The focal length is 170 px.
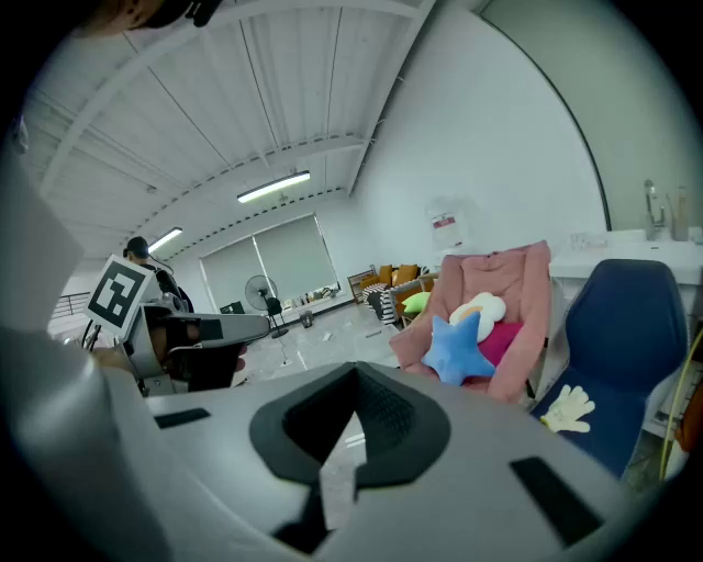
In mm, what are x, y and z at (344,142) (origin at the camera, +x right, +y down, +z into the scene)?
(-165, -2059, 2034)

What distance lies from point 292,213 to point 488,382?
4.456 meters

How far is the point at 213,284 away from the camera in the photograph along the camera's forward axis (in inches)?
143.90

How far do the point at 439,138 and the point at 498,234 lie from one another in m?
0.968

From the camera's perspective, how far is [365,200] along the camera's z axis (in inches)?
130.70

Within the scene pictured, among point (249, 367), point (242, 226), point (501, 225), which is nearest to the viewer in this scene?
point (501, 225)

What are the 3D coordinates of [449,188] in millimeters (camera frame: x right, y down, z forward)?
(858, -849, 1282)

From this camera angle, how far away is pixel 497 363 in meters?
0.499

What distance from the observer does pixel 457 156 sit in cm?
104.8

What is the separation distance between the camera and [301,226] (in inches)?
157.81

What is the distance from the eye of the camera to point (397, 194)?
2.150 m

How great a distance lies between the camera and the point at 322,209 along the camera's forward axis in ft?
12.949

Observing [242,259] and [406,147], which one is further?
[242,259]

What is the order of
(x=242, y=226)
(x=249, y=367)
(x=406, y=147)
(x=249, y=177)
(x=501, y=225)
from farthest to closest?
(x=242, y=226)
(x=249, y=367)
(x=249, y=177)
(x=406, y=147)
(x=501, y=225)

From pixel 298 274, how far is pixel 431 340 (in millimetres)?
3811

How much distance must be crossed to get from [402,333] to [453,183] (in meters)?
1.354

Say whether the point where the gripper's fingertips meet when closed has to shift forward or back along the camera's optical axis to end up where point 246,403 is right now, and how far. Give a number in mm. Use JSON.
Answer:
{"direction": "back", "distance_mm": 50}

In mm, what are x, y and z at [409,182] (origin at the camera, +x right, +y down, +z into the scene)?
(650, -1196, 1794)

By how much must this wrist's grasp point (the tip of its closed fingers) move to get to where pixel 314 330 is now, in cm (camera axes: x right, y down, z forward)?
(-75.8, 88.1, 289.8)

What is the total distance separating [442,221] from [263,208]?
12.362 feet

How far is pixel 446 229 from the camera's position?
51.49 inches

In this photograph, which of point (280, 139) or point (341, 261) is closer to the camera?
point (280, 139)

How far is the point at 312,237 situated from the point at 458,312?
3877mm

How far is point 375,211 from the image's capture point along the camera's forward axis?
9.946 feet

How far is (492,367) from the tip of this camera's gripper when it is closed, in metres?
0.627

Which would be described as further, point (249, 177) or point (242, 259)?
point (242, 259)

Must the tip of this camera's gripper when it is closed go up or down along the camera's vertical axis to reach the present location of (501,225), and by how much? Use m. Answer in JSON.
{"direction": "up", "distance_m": 0.462}
